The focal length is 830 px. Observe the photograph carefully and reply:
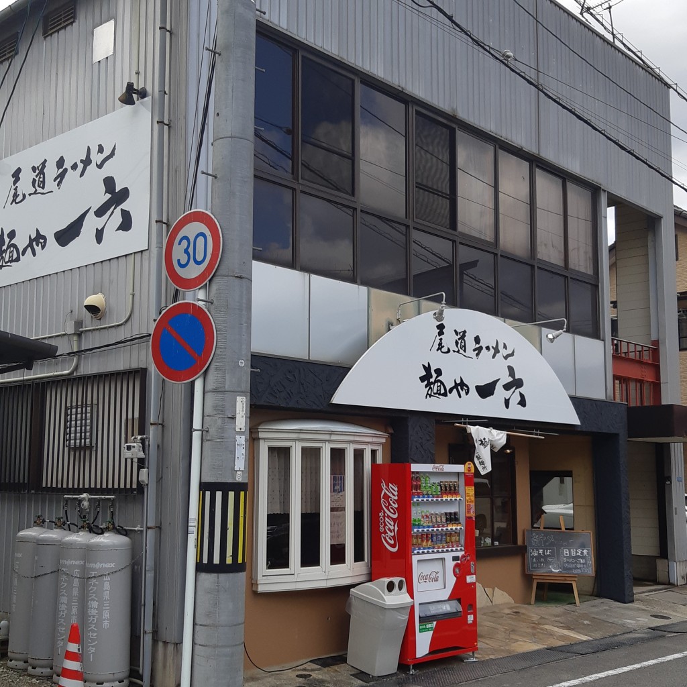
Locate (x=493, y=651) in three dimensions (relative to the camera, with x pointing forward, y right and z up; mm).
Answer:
(10523, 1908, -3913)

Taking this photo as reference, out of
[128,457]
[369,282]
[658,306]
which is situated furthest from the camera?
[658,306]

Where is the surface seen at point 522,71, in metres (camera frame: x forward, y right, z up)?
(14.02, 3.04, 4.61)

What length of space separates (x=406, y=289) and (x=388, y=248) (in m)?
0.64

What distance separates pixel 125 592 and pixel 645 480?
40.7ft

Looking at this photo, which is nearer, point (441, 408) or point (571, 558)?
point (441, 408)

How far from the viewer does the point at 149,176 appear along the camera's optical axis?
31.1 ft

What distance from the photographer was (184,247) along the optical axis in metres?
6.07

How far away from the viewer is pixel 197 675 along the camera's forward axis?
5.39 metres

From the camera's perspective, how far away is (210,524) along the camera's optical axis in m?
5.59

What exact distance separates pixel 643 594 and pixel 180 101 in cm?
1196

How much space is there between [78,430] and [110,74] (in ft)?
14.5

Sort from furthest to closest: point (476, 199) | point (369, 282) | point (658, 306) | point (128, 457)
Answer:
point (658, 306), point (476, 199), point (369, 282), point (128, 457)

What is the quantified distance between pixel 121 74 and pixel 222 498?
6.49 m

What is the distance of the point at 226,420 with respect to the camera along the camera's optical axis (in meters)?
5.65

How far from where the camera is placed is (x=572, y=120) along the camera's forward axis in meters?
15.1

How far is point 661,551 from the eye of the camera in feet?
55.5

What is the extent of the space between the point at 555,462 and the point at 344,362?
7100 millimetres

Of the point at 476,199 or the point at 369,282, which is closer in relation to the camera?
the point at 369,282

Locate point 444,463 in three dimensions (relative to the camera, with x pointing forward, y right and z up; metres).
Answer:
(11.82, 1.44, -1.72)

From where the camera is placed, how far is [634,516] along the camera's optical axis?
1750cm

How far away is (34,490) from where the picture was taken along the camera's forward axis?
1023 centimetres
